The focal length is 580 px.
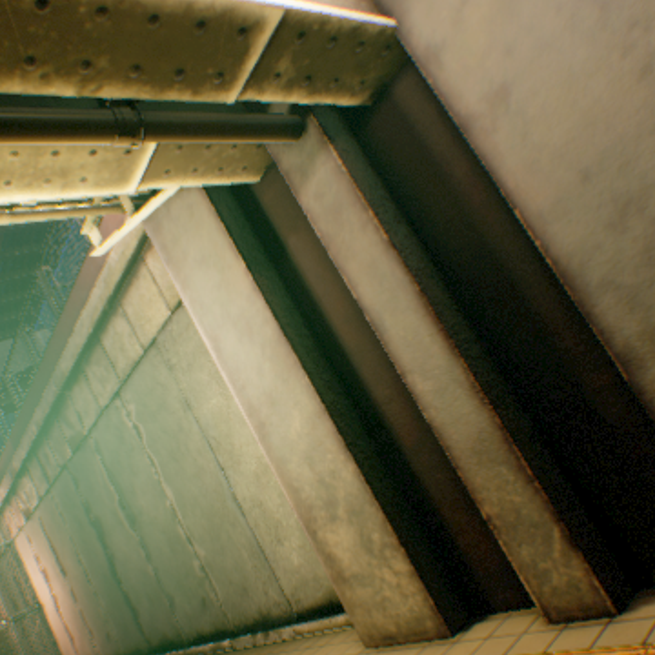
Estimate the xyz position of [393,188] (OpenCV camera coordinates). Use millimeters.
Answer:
(504, -1095, 4978)

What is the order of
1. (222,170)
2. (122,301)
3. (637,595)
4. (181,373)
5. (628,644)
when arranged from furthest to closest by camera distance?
(122,301) → (181,373) → (222,170) → (637,595) → (628,644)

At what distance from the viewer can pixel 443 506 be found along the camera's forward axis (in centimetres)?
523

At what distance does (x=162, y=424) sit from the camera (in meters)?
9.31

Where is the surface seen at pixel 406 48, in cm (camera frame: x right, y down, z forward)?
(50, -186, 429)

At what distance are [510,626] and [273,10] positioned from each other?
4.66 m

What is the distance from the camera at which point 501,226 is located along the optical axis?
4.44 meters

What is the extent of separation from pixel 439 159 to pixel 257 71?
5.08ft

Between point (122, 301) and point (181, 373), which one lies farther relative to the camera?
point (122, 301)

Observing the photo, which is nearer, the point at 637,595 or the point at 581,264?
the point at 581,264

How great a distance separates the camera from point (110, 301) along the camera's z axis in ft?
30.6

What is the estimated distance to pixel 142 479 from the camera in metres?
10.3

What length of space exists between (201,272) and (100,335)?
4641 millimetres

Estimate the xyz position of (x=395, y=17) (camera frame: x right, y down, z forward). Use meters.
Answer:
(0.43, -2.07, 4.30)

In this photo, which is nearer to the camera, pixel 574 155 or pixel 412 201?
pixel 574 155

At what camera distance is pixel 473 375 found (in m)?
4.39

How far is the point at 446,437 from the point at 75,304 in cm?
874

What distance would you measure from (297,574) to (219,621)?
2.91m

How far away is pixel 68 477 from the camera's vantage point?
13010 mm

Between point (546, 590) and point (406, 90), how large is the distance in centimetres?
388

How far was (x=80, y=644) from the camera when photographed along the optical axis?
50.6 feet

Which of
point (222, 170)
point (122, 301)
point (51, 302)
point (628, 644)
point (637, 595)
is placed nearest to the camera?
point (628, 644)

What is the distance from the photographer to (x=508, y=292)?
4485 mm
